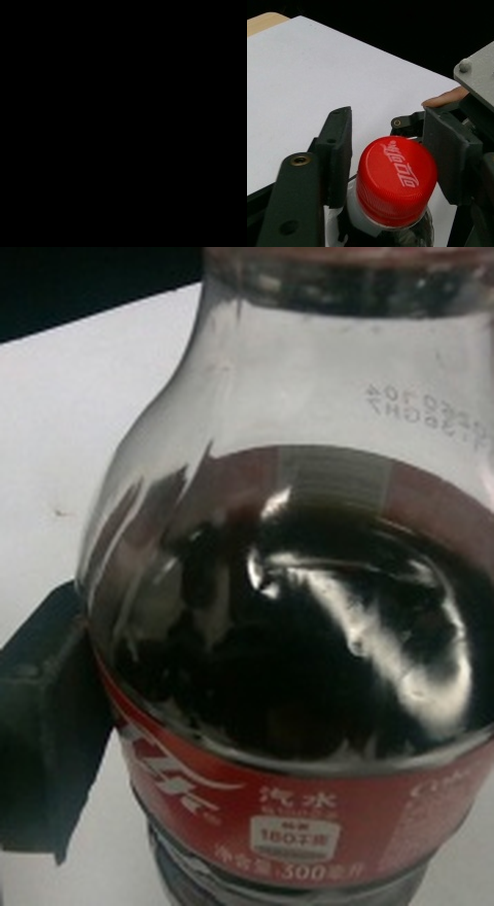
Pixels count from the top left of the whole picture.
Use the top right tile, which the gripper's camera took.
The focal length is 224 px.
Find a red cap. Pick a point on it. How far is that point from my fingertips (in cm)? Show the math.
Where the fingertips would meet: pixel (391, 138), depth ≈ 11.4 cm
Red cap: pixel (396, 180), depth ≈ 8.3 cm
Forward = object depth − fingertip depth = 8.3 − 11.4 = -3.1 cm
Right of the fingertips ≈ -0.1 cm
Down from the fingertips ≈ 1.4 cm
Distance = √(forward² + right² + down²) = √((-3.1)² + (-0.1)² + 1.4²) = 3.4 cm
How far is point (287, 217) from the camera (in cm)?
5.1
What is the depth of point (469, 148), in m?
0.078
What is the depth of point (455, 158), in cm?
8.3
